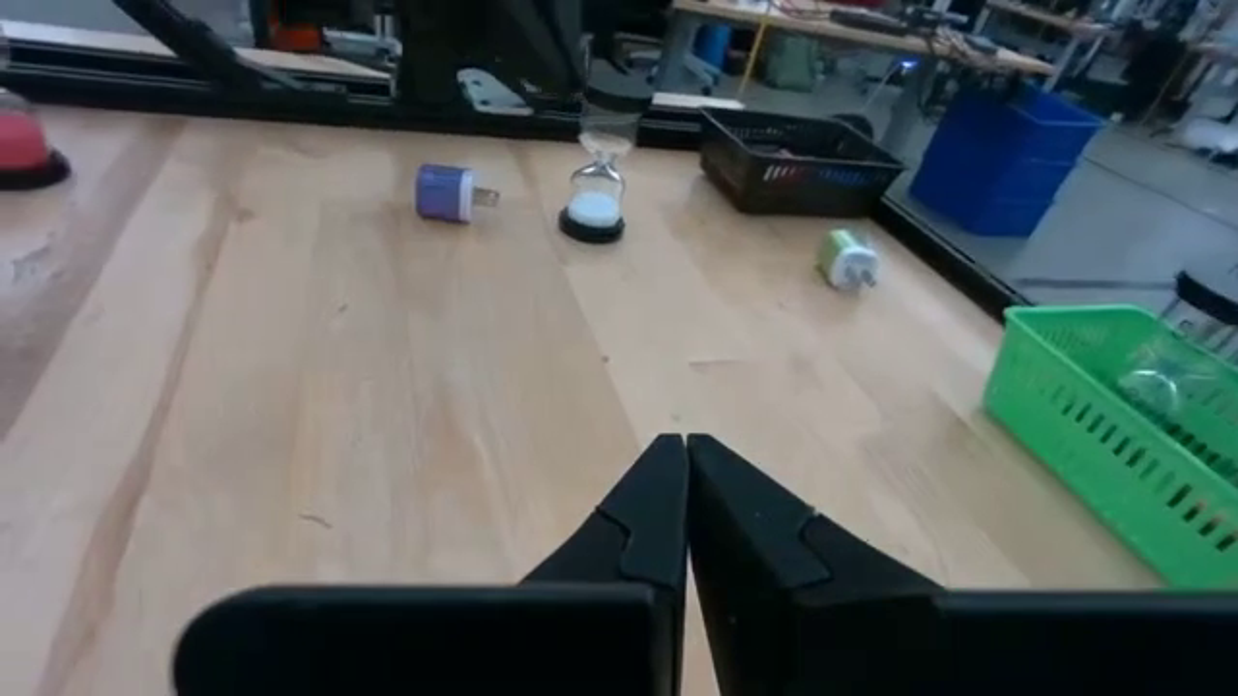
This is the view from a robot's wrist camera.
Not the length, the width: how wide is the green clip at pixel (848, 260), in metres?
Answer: 0.038 metres
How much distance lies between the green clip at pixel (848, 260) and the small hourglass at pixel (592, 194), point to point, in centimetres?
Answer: 17.7 centimetres
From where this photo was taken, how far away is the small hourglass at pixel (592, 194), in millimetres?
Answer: 415 millimetres
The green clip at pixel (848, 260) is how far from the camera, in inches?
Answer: 16.6 inches
